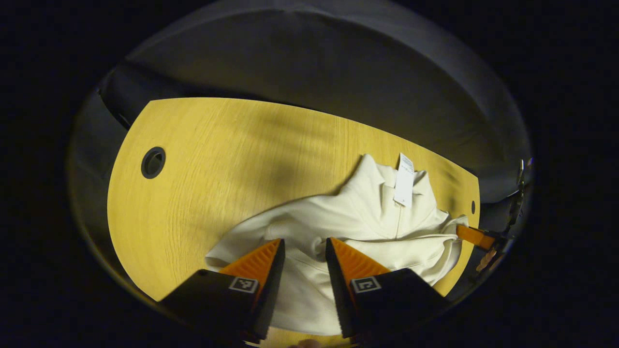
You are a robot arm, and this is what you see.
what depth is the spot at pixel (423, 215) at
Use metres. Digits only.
0.194
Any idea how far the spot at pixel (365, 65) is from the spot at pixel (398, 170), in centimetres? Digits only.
16.7
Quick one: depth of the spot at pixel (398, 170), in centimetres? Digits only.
20.0
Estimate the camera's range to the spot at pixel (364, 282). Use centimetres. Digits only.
6.2
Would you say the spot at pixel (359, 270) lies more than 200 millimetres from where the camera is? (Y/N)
N
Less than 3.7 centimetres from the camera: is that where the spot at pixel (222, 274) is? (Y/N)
N
